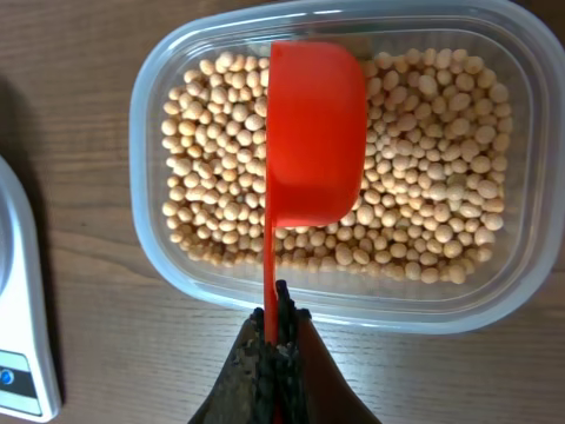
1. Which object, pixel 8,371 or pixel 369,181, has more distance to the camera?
Pixel 8,371
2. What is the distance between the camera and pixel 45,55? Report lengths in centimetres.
25.3cm
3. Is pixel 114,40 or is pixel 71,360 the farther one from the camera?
Pixel 71,360
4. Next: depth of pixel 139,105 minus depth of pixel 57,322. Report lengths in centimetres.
-12.6cm
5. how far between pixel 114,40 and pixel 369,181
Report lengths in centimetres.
18.7cm
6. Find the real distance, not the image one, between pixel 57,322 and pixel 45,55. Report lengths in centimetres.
19.4cm
